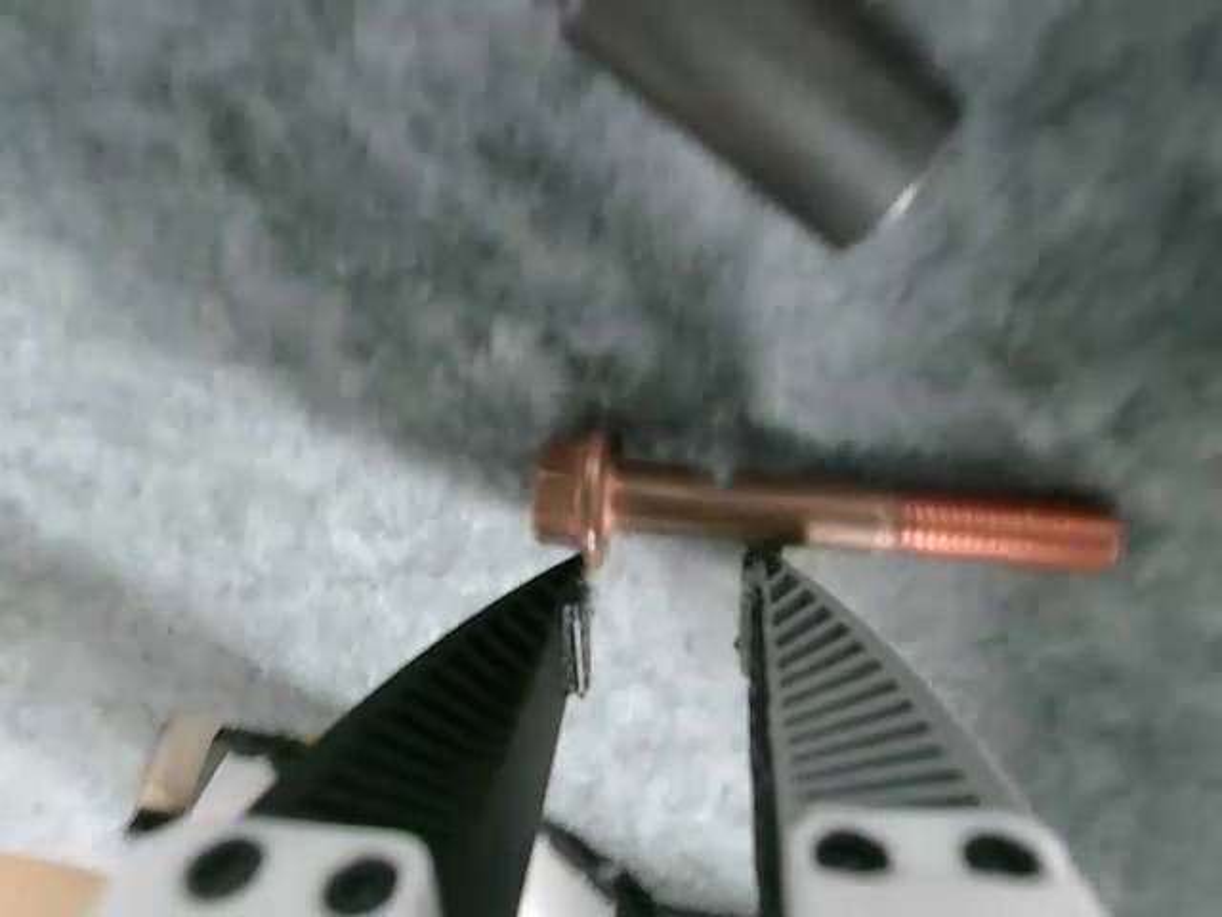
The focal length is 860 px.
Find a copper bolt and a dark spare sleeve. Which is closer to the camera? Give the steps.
Copper bolt: pixel (802, 518), depth ≈ 11.8 cm
Dark spare sleeve: pixel (764, 86), depth ≈ 7.8 cm
Depths: 7.8 < 11.8
Answer: dark spare sleeve
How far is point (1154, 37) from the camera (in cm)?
8.0
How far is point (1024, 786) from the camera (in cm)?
14.7
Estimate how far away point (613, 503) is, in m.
0.122
